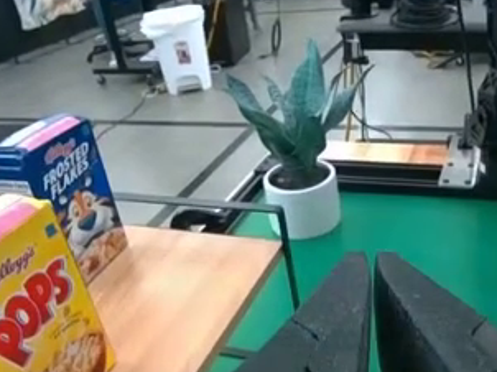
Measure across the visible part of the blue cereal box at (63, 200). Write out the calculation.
Physical size ≈ 12.8 cm
Opposite edges: (26, 126), (99, 272)
Size in the image = √((99 − 26)² + (272 − 126)²) = 163 px
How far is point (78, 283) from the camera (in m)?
0.314
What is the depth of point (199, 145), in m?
3.209
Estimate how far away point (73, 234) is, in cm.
40.9
